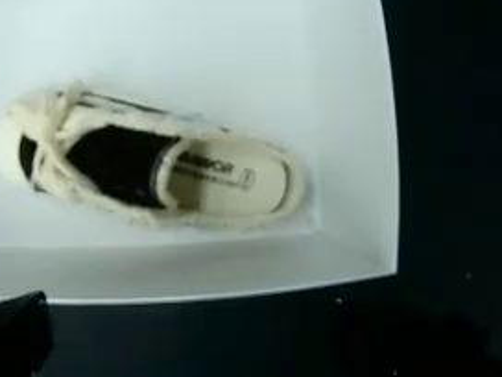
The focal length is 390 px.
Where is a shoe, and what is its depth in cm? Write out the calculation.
Position in the image: (154, 167)
Endpoints: (134, 220), (163, 111)
Size in pixels = √((163 − 134)² + (220 − 111)²) = 113 px
True size ≈ 8.0 cm
Depth = focal length × true size / size in pixels = 390 × 8.0 / 113 = 27.6 cm
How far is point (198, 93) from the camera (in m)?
0.34
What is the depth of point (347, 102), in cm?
26.8
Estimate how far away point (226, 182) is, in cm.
31.6
